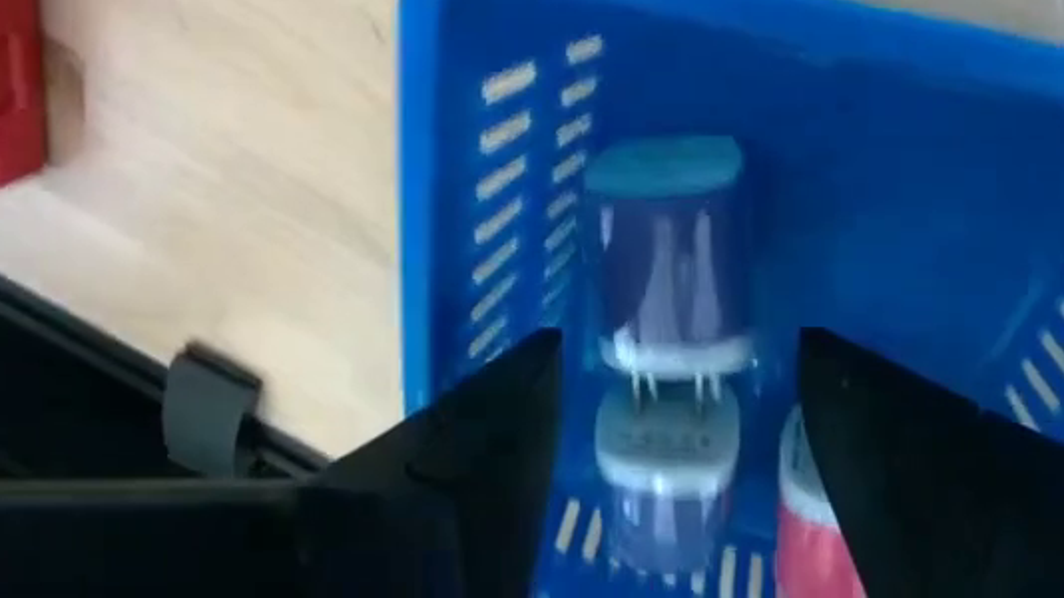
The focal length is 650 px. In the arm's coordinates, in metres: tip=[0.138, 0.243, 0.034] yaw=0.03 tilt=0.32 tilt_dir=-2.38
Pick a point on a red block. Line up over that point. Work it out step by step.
Red block: at (6, 62)
Spot straight below the gripper: (679, 351)
Offset right in the image ≈ -0.163 m
Offset up in the image ≈ 0.030 m
Image right, in the arm's axes = (cos(yaw), sin(yaw)) = (cos(0.03), sin(0.03)) = (1.000, 0.030)
Image up, in the arm's axes = (-sin(yaw), cos(yaw)) = (-0.030, 1.000)
Move = offset right × image right + offset up × image up = -0.163 × (1.000, 0.030) + 0.030 × (-0.030, 1.000) = (-0.164, 0.025) m
New position = tip + move = (0.138, 0.243) + (-0.164, 0.025) = (-0.026, 0.268) m
Length of the move = √((-0.164)² + 0.025²) = 0.166 m
Lined up before moving (within 0.02 m)? 0.166 ≥ 0.02, so no
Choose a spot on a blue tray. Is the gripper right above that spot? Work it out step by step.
Blue tray: at (933, 142)
Spot straight below the gripper: (679, 351)
Offset right in the image ≈ 0.040 m
Offset up in the image ≈ 0.027 m
Image right, in the arm's axes = (cos(yaw), sin(yaw)) = (cos(0.03), sin(0.03)) = (1.000, 0.030)
Image up, in the arm's axes = (-sin(yaw), cos(yaw)) = (-0.030, 1.000)
Move = offset right × image right + offset up × image up = 0.040 × (1.000, 0.030) + 0.027 × (-0.030, 1.000) = (0.039, 0.028) m
New position = tip + move = (0.138, 0.243) + (0.039, 0.028) = (0.177, 0.271) m
Length of the move = √(0.039² + 0.028²) = 0.048 m
Lined up (within 0.02 m)? 0.048 ≥ 0.02, so no
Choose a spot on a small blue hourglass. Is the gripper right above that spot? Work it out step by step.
Small blue hourglass: at (664, 288)
Spot straight below the gripper: (679, 351)
Offset right in the image ≈ -0.003 m
Offset up in the image ≈ 0.013 m
Image right, in the arm's axes = (cos(yaw), sin(yaw)) = (cos(0.03), sin(0.03)) = (1.000, 0.030)
Image up, in the arm's axes = (-sin(yaw), cos(yaw)) = (-0.030, 1.000)
Move = offset right × image right + offset up × image up = -0.003 × (1.000, 0.030) + 0.013 × (-0.030, 1.000) = (-0.003, 0.013) m
New position = tip + move = (0.138, 0.243) + (-0.003, 0.013) = (0.135, 0.256) m
Length of the move = √((-0.003)² + 0.013²) = 0.013 m
Lined up (within 0.02 m)? 0.013 < 0.02, so yes
